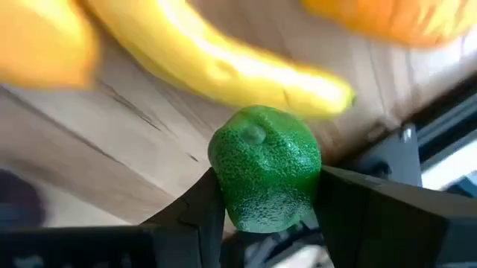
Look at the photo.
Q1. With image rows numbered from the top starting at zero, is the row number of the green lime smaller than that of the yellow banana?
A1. no

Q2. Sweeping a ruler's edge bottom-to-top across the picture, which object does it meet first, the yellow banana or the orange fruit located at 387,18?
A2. the yellow banana

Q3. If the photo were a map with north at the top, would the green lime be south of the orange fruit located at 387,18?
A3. yes

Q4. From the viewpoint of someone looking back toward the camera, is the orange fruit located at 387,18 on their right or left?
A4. left

